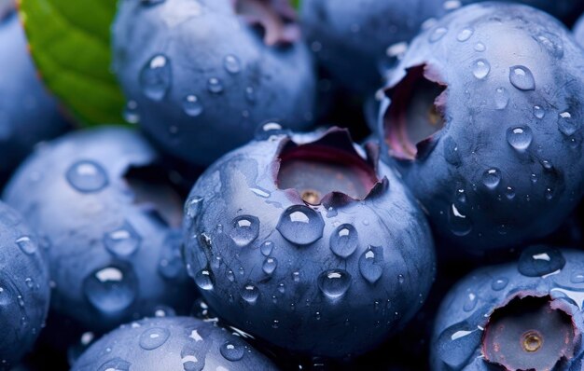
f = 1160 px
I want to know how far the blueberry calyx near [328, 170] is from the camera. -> 7.3 centimeters.
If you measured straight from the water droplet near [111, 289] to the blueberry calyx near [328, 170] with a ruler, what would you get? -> 1.7 centimeters.
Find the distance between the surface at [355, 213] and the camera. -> 6.7 centimeters.
